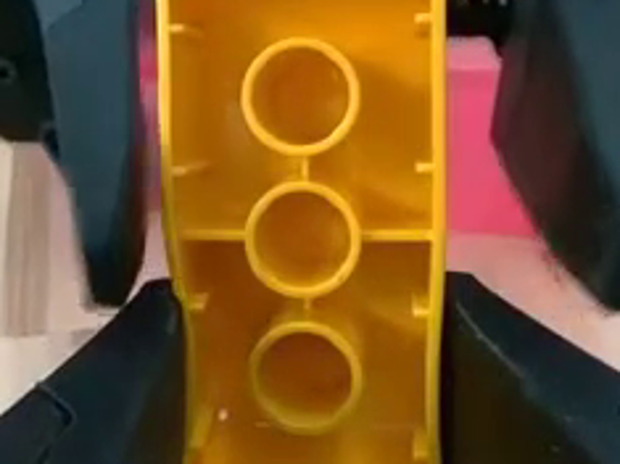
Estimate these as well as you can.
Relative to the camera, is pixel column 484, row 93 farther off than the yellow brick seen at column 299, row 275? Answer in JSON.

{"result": true}

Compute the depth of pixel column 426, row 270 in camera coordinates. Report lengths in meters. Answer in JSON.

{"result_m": 0.100}

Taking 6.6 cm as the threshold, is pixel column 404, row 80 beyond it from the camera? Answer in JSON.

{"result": true}

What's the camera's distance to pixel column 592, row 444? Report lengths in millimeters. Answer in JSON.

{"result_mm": 69}

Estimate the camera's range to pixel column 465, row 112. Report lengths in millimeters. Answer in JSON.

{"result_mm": 342}

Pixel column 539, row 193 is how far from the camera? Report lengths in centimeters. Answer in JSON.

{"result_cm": 11.5}

